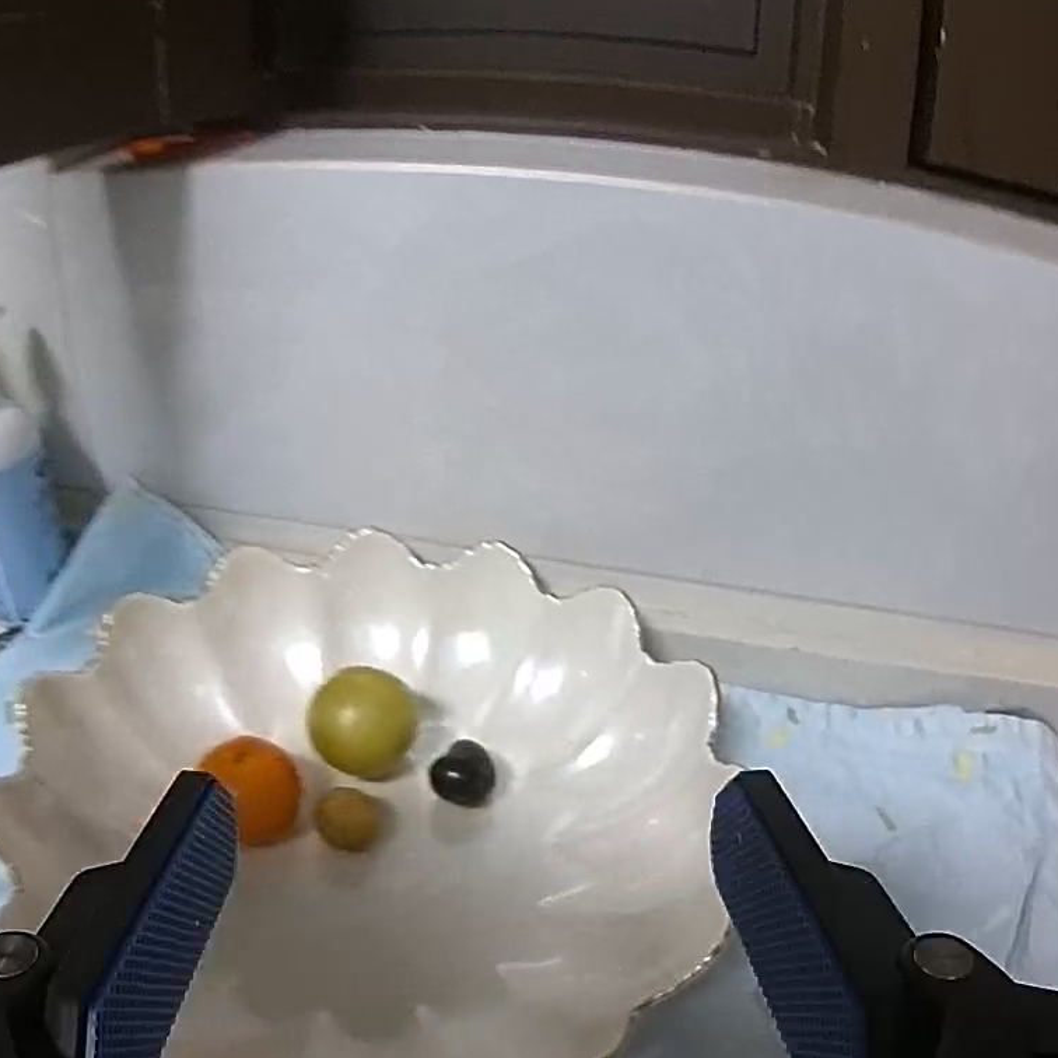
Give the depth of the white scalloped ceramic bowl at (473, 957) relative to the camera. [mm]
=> Around 293 mm
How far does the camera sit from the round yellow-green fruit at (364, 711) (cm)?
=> Around 34.7 cm
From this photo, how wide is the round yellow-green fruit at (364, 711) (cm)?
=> Around 4.6 cm
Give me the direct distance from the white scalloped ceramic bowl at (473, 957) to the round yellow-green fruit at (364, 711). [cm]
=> Around 11.0 cm
